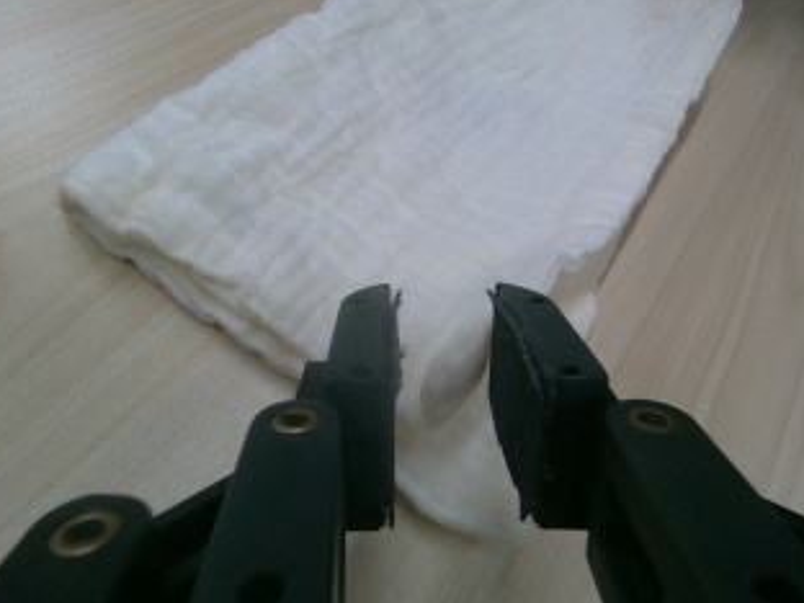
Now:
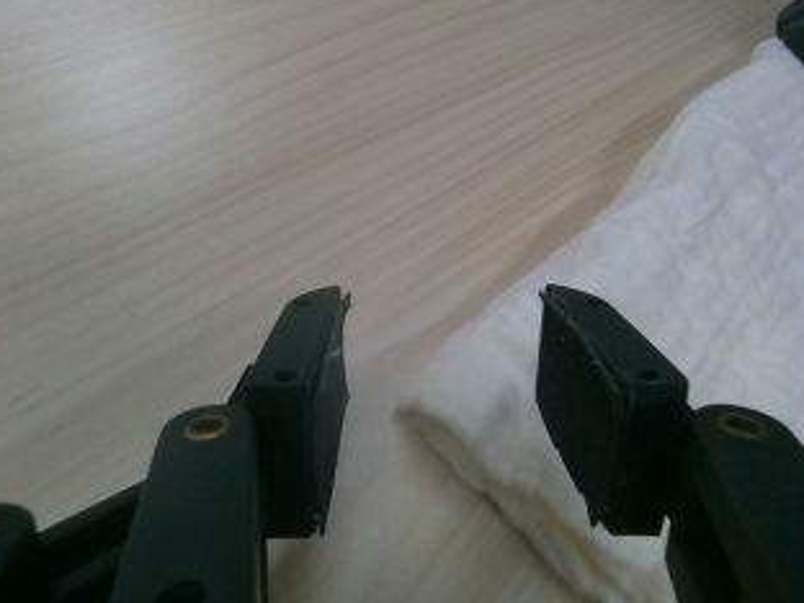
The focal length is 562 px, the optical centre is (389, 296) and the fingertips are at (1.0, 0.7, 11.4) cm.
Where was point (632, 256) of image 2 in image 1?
[264, 61]
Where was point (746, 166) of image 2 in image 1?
out of view
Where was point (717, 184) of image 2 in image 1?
[368, 8]
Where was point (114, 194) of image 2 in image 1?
out of view
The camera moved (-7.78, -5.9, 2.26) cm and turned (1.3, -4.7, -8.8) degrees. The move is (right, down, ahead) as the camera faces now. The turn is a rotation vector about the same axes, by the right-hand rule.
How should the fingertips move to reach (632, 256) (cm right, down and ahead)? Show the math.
In image 1: (264, 61)
Lens distortion: small
Corrected for the turn = (264, 61) rotated by (-1.3, 4.7, 8.8) degrees = (348, 66)
Disparity in x = 348 − 632 = -284 px
Pixels from centre = 348 − 389 = -41 px
Depth = (focal length × move right − pixels from centre × move ahead) / disparity = (562 × (-7.78) − (-41) × 2.26) / (-284) = (-4372.36 − (-92.66)) / (-284) = -4279.7 / (-284) = 15.1 cm
Right of the camera = (x − centre x) × depth / focal length = (632 − 389) × 15.1 / 562 = 6.5 cm
Down from the camera = (y − centre y) × depth / focal length = (256 − 296) × 15.1 / 562 = -1.1 cm
From the fingertips = (right, down, depth) − fingertips = (6.5, -1.1, 15.1) − (1.0, 0.7, 11.4) = (5.5, -1.8, 3.7) cm
Would closing now pinch that exact spot? no
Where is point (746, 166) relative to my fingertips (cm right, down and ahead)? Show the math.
In image 1: out of view, so can't triangulate
Estimated depth ≈ 19.8 cm
Right of the camera ≈ 12.7 cm
Down from the camera ≈ -4.7 cm
From the fingertips = (right, down, depth) − fingertips = (12.7, -4.7, 19.8) − (1.0, 0.7, 11.4) = (11.7, -5.4, 8.4) cm
Would closing now pinch that exact spot? no
